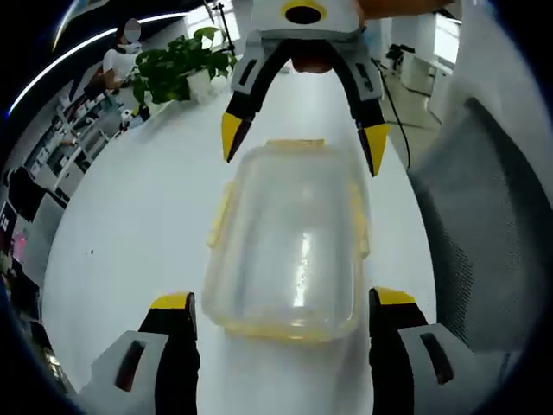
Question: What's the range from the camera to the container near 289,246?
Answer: 19.9 cm

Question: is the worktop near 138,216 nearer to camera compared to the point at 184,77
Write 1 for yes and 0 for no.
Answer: 1

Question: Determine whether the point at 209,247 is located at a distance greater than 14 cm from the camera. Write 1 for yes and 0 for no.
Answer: 1

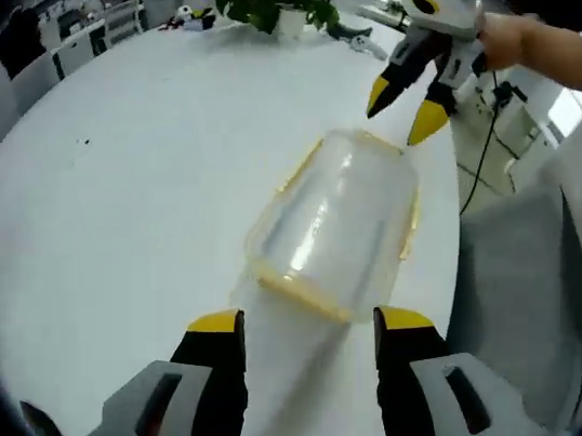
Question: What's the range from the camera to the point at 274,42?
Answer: 52.0 cm

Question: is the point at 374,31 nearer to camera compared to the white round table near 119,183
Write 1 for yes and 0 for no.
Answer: 0

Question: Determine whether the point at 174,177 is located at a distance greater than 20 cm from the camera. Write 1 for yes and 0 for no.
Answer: 1

